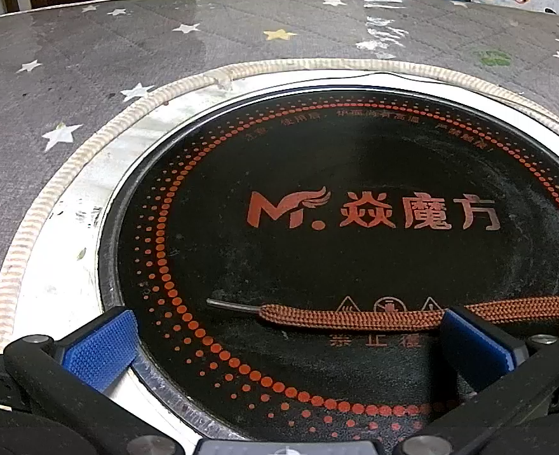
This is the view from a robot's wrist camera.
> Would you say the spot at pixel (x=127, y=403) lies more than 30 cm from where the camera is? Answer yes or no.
no
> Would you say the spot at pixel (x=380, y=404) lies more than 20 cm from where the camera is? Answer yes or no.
no
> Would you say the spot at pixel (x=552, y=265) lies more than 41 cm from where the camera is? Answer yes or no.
no
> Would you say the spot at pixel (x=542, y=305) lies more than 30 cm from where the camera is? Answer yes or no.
no
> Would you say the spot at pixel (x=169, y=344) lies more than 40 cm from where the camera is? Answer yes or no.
no
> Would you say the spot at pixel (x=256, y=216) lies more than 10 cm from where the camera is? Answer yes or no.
yes
